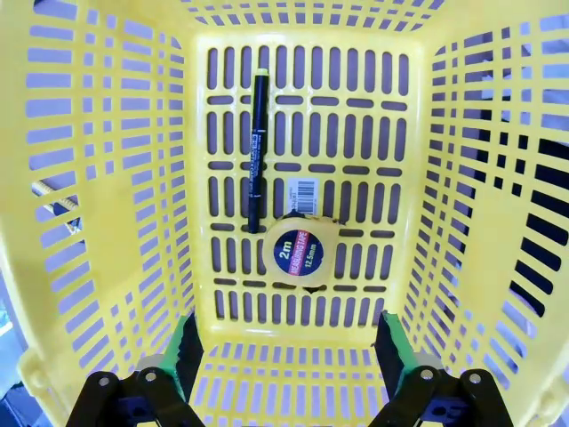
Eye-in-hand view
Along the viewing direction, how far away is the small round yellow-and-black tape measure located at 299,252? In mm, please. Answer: Depth: 252 mm.
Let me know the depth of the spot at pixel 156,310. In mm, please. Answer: It's 217 mm away.
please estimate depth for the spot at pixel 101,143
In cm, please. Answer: It's about 15.0 cm away.
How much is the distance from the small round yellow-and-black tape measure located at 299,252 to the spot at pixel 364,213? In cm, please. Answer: About 6.5 cm.
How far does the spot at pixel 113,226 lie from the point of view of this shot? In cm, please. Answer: I'd estimate 16.7 cm.
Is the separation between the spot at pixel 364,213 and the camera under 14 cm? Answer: No
